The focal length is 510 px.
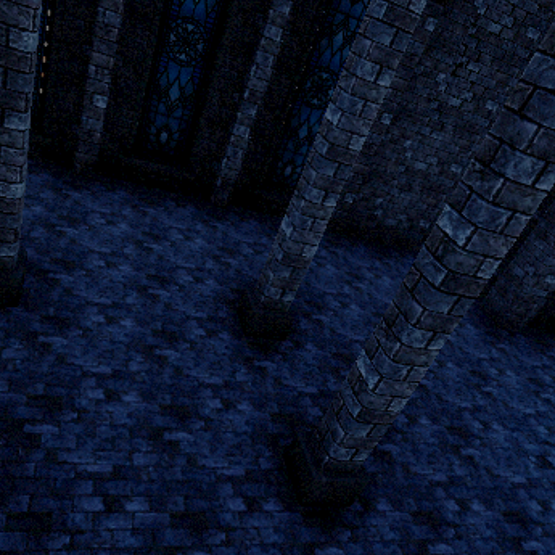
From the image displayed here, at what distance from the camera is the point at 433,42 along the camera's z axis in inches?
451

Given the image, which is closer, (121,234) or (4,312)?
(4,312)

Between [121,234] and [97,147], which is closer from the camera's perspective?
[121,234]

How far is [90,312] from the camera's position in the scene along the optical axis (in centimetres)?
722

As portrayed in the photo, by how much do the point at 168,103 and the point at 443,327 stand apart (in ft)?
27.8

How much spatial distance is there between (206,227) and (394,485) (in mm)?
6555

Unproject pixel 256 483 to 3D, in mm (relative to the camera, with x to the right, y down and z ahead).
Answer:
(-250, 2381, 5707)

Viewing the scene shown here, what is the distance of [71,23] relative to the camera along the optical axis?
969 cm

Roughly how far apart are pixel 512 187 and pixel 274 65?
784 centimetres

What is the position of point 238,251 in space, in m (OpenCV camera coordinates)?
(-0.81, -0.47, 10.56)

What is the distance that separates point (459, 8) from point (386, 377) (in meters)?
9.35

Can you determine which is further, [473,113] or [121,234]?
[473,113]

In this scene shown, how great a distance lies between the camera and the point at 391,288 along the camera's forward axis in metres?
11.7

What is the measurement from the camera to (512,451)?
8073 mm

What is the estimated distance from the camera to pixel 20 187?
238 inches

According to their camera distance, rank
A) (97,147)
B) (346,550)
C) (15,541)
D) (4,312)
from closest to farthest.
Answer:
(15,541) → (346,550) → (4,312) → (97,147)

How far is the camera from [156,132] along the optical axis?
11355 millimetres

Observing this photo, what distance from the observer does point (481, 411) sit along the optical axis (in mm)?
8750

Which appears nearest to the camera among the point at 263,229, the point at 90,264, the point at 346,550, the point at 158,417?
the point at 346,550

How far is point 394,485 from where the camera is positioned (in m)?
6.49

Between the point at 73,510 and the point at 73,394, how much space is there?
1530 mm

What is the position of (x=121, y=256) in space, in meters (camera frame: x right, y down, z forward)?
(-2.70, -0.32, 8.79)

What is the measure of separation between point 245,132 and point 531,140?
8.13m
